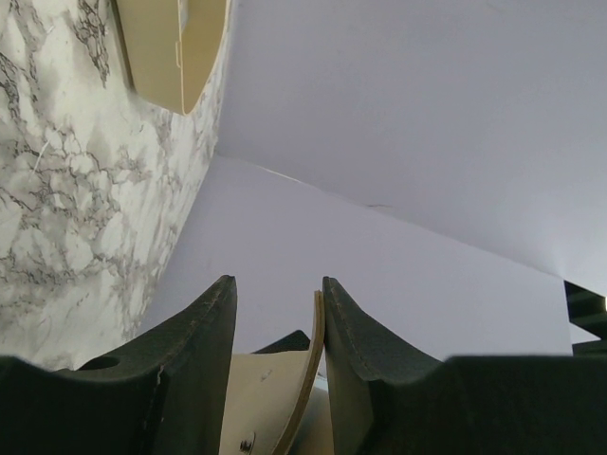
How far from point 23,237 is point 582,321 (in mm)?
2773

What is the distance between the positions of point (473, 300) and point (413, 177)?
335mm

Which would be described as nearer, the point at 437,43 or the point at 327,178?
the point at 437,43

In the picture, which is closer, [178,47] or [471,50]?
[178,47]

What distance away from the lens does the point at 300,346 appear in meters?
0.346

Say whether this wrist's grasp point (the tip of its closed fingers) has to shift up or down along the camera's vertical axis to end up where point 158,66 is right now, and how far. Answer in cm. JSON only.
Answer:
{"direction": "up", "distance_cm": 13.1}

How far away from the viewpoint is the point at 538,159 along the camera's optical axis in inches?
28.80

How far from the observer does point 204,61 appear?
37.0 cm

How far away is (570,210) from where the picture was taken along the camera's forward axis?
2.708 ft

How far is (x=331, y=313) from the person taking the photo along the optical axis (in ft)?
0.352

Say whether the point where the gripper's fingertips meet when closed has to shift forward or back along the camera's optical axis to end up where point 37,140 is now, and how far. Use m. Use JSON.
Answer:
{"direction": "forward", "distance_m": 0.069}

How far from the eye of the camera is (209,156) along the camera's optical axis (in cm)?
86.5

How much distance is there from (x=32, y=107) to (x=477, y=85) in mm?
609

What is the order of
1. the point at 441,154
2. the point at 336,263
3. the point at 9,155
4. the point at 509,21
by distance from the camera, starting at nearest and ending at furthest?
the point at 9,155 < the point at 509,21 < the point at 441,154 < the point at 336,263

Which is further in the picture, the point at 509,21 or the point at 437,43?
the point at 437,43

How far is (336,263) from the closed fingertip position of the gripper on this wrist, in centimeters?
77.5

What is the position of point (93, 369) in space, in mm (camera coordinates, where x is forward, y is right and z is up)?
(66, -34, -23)

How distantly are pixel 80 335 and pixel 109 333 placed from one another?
0.122m

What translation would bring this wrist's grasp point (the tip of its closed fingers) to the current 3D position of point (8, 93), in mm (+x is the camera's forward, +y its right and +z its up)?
(33, -124, 81)

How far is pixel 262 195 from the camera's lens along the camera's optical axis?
3.095ft

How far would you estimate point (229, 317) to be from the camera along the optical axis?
0.125m

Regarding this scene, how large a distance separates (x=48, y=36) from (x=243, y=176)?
0.756m

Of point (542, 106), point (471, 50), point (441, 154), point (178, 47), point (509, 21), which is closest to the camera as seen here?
point (178, 47)

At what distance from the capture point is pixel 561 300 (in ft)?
3.328

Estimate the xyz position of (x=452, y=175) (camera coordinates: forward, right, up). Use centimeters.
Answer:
(82.5, 29.8, 10.3)

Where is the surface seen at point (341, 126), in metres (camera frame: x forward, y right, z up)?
(0.782, 0.072, 0.191)

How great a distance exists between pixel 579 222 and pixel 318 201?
1.812 ft
